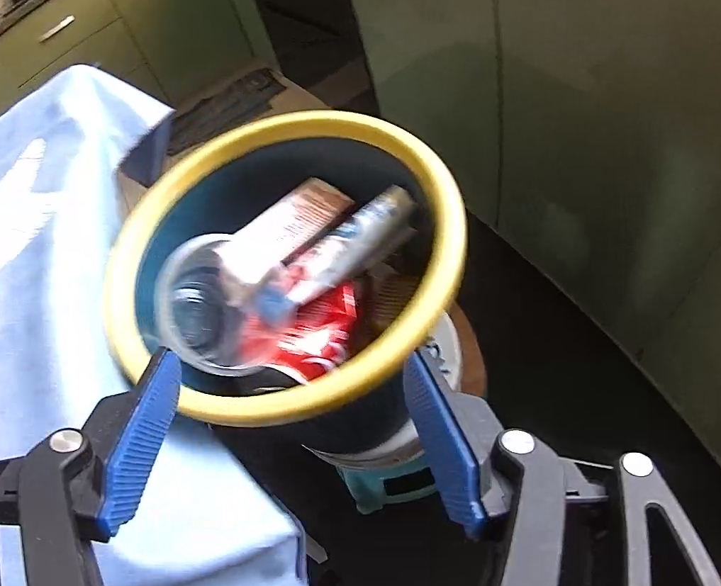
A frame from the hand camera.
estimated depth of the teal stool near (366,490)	63.0 centimetres
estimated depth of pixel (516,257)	90.7 centimetres
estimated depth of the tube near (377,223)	28.0 centimetres
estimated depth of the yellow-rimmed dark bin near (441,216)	23.3 centimetres
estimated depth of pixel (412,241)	29.6 centimetres
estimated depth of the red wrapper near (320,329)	26.2 centimetres
